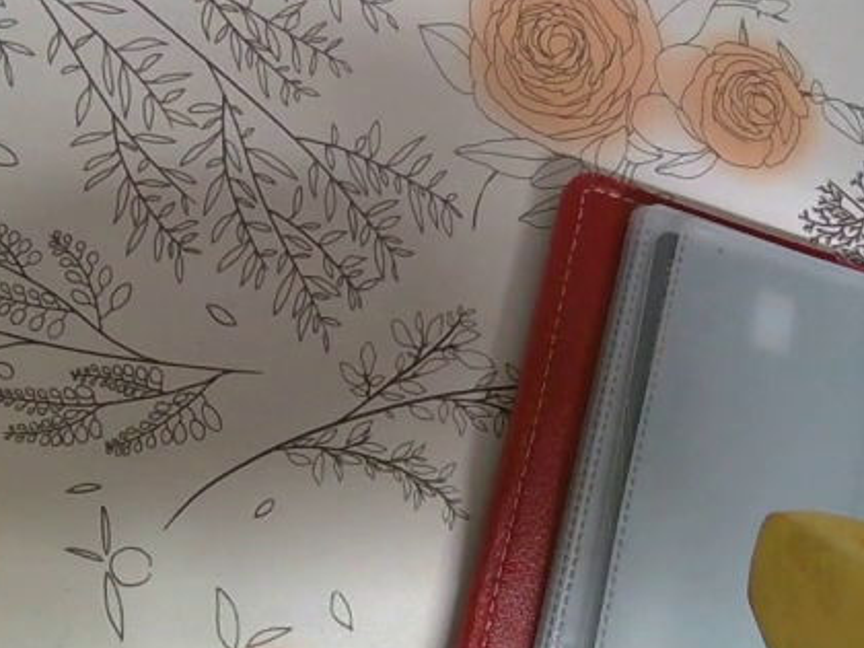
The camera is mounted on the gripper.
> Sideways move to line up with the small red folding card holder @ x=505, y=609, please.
right 2.6 centimeters
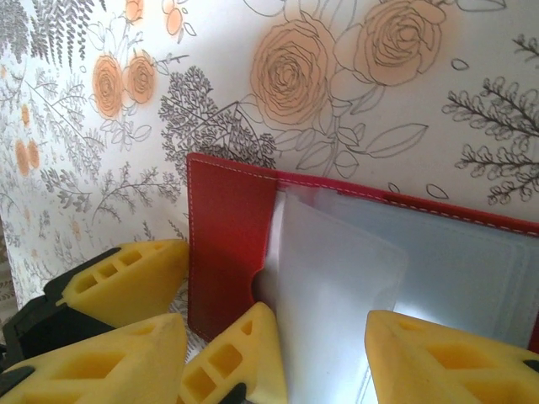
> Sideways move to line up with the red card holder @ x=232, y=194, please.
left 1.9 centimeters
